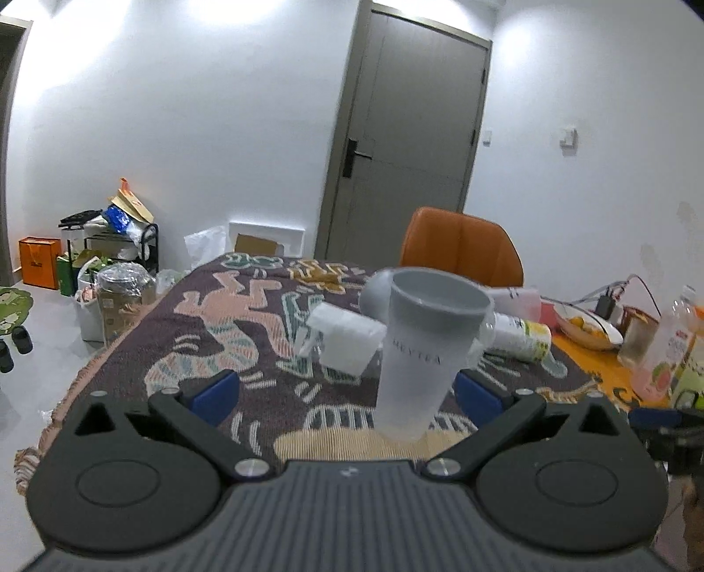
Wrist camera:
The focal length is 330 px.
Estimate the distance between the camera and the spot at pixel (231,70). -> 1.43 meters
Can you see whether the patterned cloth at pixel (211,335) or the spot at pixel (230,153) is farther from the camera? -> the spot at pixel (230,153)
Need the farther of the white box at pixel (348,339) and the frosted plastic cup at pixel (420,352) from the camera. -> the white box
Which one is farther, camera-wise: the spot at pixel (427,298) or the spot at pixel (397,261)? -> the spot at pixel (397,261)
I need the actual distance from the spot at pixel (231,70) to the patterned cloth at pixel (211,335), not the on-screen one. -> 1.74 meters
